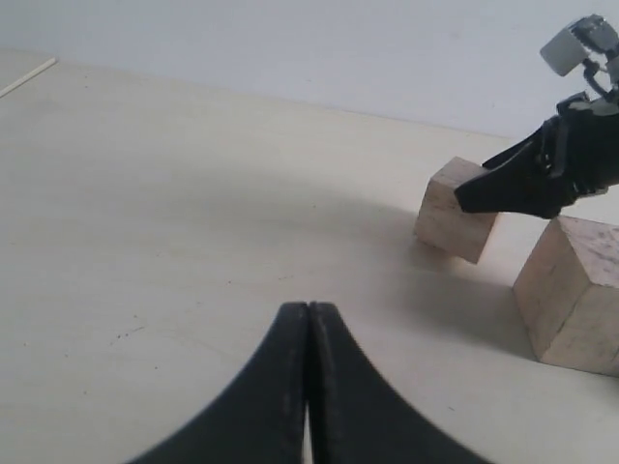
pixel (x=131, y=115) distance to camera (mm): 577
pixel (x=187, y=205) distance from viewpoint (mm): 440
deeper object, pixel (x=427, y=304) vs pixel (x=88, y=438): pixel (x=427, y=304)
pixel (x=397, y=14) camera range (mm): 597
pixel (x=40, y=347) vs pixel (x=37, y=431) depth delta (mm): 41
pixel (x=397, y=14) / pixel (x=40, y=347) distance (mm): 523
